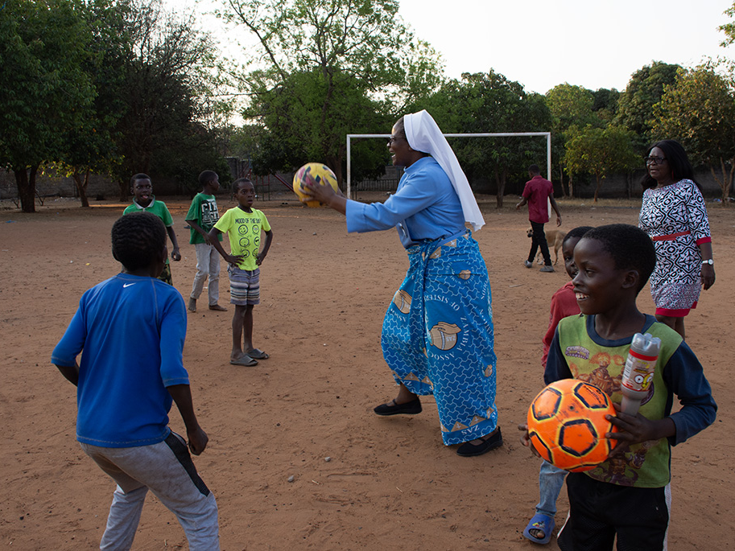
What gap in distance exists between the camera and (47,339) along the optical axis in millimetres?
6594

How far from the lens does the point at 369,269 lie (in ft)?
36.6

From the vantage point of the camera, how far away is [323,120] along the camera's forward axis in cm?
2427

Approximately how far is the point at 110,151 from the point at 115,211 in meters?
2.89

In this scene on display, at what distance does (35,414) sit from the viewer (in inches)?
179

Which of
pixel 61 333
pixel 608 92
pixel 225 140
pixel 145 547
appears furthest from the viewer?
pixel 608 92

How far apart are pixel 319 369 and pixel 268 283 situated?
450 centimetres

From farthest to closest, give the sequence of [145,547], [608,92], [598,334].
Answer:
[608,92] → [145,547] → [598,334]

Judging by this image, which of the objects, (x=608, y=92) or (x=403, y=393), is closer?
(x=403, y=393)

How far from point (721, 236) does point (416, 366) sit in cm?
1453

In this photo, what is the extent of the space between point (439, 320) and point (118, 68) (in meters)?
25.8

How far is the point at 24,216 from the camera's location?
72.1 ft

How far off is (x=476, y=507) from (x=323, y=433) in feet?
4.37

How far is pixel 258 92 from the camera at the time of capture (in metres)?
25.6

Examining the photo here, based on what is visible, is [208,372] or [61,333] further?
[61,333]

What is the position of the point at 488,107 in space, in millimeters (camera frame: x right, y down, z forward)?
(5358, -7462, 25741)

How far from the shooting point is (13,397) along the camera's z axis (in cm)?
487

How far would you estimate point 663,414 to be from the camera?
1915 millimetres

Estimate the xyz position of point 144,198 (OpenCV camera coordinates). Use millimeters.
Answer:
(-2360, -818, 6171)

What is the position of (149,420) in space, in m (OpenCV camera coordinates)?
(-0.82, 0.55, 2.20)

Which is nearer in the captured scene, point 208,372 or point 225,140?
point 208,372

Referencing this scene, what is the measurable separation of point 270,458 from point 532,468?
5.52ft

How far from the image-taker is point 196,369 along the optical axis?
218 inches
